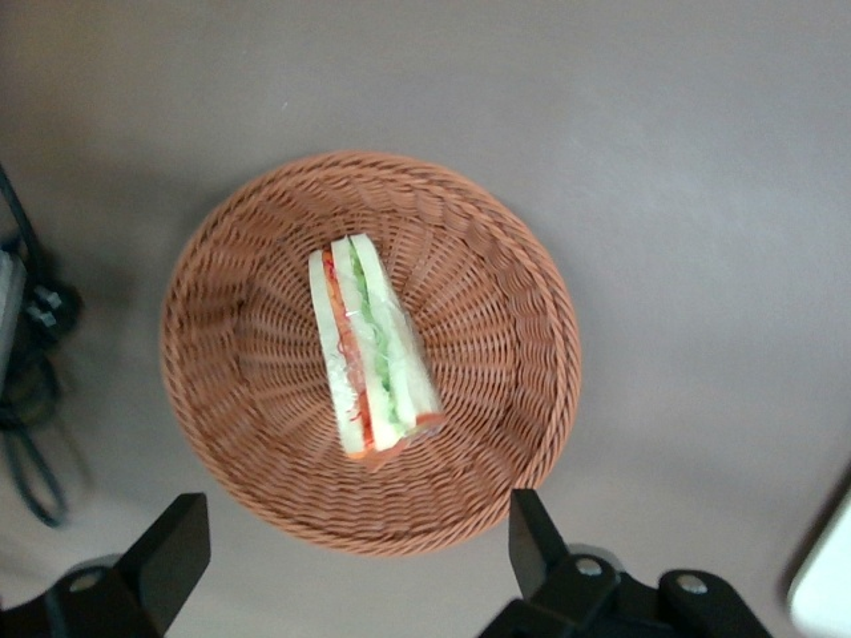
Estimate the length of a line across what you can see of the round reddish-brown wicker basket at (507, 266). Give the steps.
Actual span ≈ 28.7 cm
Edges: (222, 483), (522, 221)
Span in pixels = sqrt((522 - 222)^2 + (483 - 221)^2) = 398 px
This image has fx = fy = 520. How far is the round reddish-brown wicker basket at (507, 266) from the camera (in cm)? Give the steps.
Distance = focal length * actual span / span in pixels = 520 * 28.7 / 398 = 37.5 cm
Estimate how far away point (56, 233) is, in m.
0.402
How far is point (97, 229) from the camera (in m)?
0.399
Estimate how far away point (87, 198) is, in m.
0.393
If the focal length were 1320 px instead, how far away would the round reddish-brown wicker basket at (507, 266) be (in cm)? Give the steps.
Distance = focal length * actual span / span in pixels = 1320 * 28.7 / 398 = 95.2 cm
